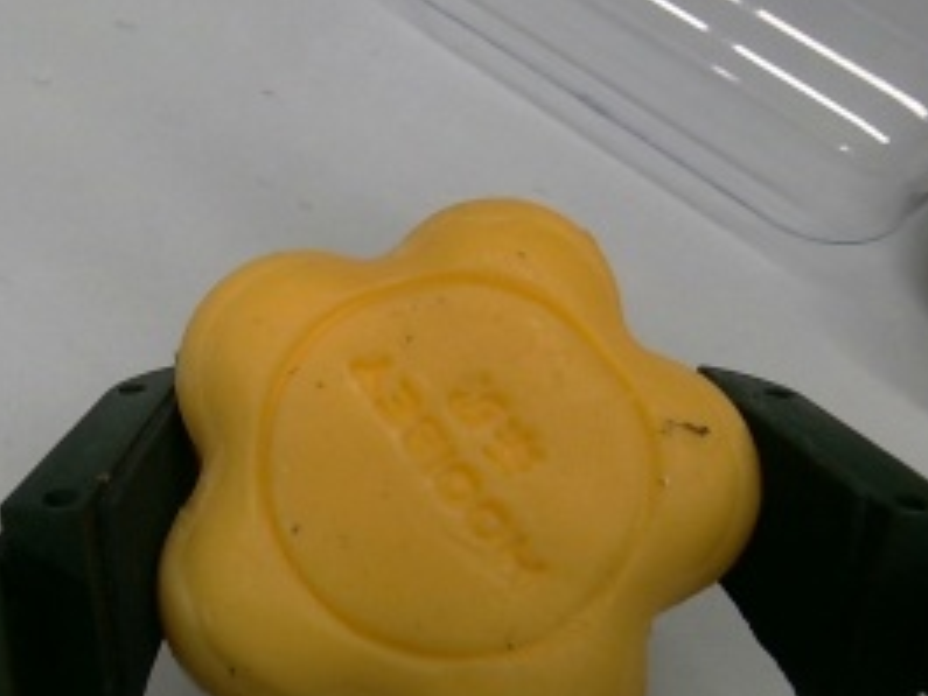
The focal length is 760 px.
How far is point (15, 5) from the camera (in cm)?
16.8
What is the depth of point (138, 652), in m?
0.072
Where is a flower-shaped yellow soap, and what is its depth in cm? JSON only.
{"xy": [478, 491], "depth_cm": 6.7}
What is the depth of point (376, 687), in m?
0.065
